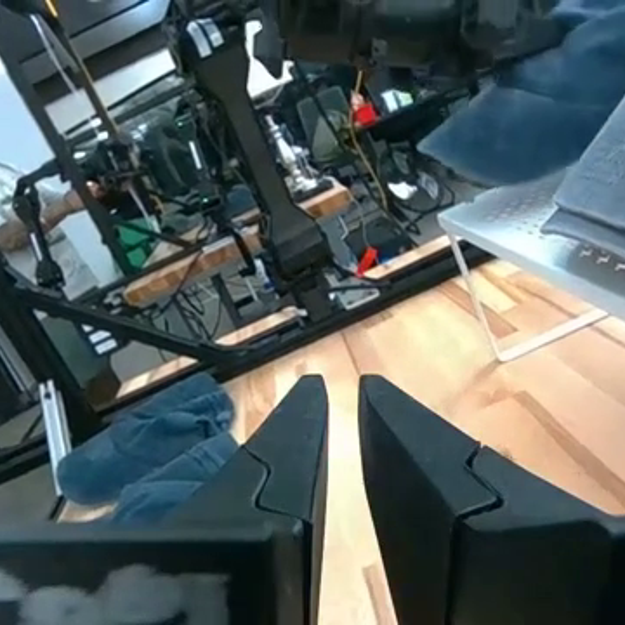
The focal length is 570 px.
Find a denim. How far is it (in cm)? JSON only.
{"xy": [184, 415], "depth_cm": 63.5}
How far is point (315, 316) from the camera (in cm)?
79.5
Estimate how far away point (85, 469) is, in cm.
64.3
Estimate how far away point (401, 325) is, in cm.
70.8
